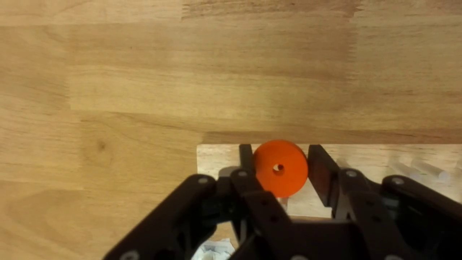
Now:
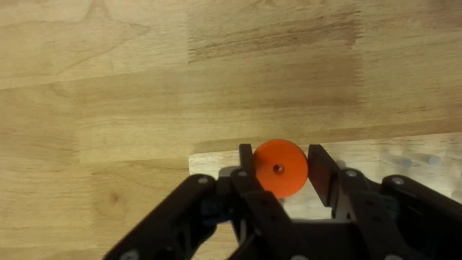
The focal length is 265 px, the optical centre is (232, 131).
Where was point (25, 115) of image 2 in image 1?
[19, 55]
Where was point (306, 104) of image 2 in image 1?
[293, 75]
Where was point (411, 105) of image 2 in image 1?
[399, 87]
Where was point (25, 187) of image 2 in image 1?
[19, 126]
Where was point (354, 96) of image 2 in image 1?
[343, 72]
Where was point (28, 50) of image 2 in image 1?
out of view
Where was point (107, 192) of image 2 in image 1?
[95, 139]
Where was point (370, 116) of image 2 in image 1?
[356, 94]
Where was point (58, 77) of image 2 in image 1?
[51, 20]
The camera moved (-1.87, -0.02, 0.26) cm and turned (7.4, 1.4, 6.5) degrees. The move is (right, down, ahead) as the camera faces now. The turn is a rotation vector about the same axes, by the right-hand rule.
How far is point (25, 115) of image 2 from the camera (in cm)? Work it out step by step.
Same point in image 1: (19, 55)
Lens distortion: small
With the camera's turn undone = (19, 55) rotated by (-7.4, -1.4, -6.5) degrees = (8, 114)
Disparity in x = 8 - 25 = -17 px
Pixels from centre = 8 - 232 = -224 px
Depth = (focal length × move right - pixels from centre × move ahead) / disparity = (265 × (-1.87) - (-224) × 0.26) / (-17) = (-495.55 - (-58.24)) / (-17) = -437.31 / (-17) = 25.7 cm
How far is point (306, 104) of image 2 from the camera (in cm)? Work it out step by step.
Same point in image 1: (293, 75)
Lens distortion: small
With the camera's turn undone = (293, 75) rotated by (-7.4, -1.4, -6.5) degrees = (280, 104)
Disparity in x = 280 - 306 = -26 px
Pixels from centre = 280 - 232 = 48 px
Depth = (focal length × move right - pixels from centre × move ahead) / disparity = (265 × (-1.87) - 48 × 0.26) / (-26) = (-495.55 - 12.48) / (-26) = -508.03 / (-26) = 19.5 cm
